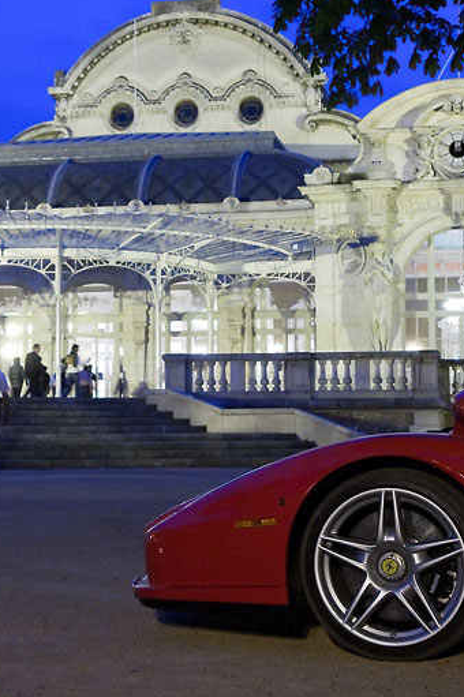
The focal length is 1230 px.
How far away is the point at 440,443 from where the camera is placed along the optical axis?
4991 millimetres

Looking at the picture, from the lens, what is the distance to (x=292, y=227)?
115 feet

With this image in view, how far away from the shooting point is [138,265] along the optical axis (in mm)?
37126

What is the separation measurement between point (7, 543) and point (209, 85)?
152ft

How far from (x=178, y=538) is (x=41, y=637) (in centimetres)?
75

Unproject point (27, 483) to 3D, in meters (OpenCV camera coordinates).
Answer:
(-2.43, 1.61, 14.70)

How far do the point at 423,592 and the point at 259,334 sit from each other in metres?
32.3

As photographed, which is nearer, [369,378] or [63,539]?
[63,539]

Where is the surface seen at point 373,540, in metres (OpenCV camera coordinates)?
(0.56, 0.76, 4.95)

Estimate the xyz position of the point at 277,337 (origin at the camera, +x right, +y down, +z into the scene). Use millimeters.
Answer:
(1365, -331, 36912)

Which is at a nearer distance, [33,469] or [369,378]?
[33,469]

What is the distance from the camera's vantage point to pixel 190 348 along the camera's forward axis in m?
37.9

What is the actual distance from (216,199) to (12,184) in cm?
703

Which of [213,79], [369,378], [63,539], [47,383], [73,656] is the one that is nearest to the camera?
[73,656]

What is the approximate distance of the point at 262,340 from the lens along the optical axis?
37057 mm

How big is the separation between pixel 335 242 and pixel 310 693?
28.4 metres

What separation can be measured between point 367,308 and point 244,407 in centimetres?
1155

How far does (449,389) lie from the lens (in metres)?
23.7

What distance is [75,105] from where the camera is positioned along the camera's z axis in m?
54.7

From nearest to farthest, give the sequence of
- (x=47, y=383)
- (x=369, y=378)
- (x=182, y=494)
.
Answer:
(x=182, y=494) → (x=369, y=378) → (x=47, y=383)

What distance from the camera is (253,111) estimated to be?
173 feet

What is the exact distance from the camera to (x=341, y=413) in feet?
71.6

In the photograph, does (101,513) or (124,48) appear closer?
(101,513)
